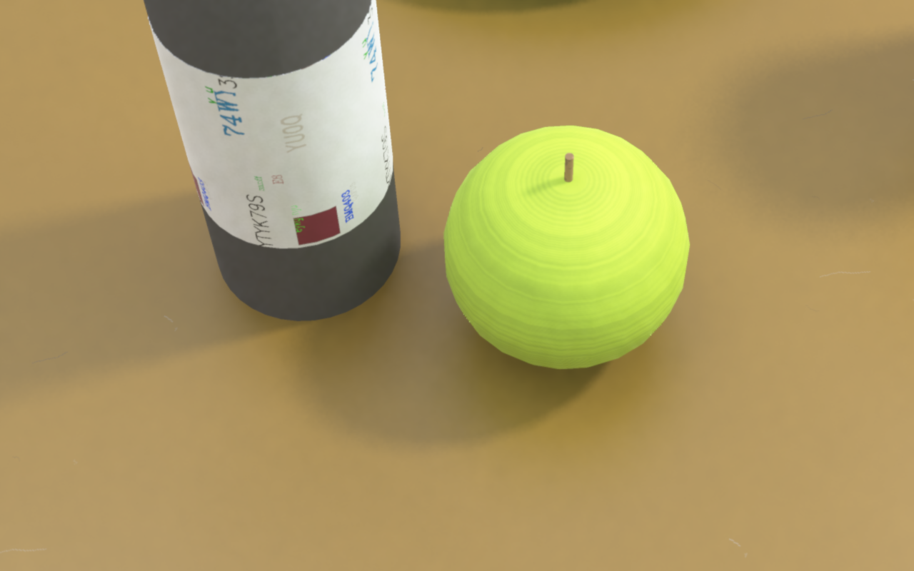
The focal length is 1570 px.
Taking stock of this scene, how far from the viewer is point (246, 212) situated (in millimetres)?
449

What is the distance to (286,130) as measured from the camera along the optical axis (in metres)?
0.417

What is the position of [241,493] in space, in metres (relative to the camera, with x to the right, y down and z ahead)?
(-0.063, 0.061, 0.462)

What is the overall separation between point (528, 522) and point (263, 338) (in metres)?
0.103

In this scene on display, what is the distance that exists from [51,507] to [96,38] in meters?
0.185

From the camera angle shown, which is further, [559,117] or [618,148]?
[559,117]

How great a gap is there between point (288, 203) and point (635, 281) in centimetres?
10.0

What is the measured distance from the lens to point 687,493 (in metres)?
0.457

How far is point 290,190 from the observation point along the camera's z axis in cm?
43.8

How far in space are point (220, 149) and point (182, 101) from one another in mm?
17

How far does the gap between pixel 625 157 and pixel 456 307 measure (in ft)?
0.264

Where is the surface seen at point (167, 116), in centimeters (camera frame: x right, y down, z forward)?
(-10.0, -5.8, 54.3)

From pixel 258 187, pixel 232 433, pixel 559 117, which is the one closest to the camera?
pixel 258 187

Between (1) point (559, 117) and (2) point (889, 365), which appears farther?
(1) point (559, 117)

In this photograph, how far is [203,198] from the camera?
0.462 metres

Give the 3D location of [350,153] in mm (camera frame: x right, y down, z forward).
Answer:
(-30, -37, 438)

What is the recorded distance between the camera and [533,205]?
43.6 centimetres

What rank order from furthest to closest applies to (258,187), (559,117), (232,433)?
(559,117) > (232,433) > (258,187)

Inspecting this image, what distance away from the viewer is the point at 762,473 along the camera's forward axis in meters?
0.460

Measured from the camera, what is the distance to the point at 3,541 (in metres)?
0.456

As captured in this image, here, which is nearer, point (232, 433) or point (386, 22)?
point (232, 433)

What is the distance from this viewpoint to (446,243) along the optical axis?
459mm

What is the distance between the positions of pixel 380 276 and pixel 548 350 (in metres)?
0.073
